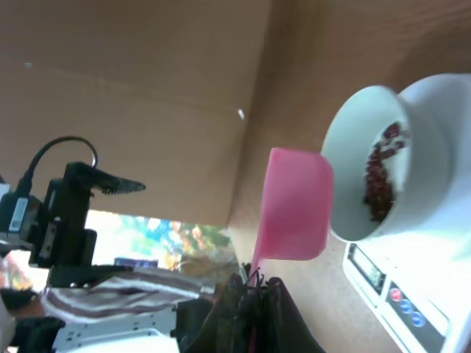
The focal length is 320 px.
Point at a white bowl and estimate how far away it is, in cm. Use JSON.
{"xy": [374, 108], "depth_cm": 26.9}
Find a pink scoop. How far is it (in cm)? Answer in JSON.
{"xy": [297, 194], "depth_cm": 11.5}
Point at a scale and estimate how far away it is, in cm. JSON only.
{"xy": [426, 273], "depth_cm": 24.5}
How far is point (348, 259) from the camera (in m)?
0.36
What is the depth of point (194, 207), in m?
1.08
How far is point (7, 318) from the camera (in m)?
0.47
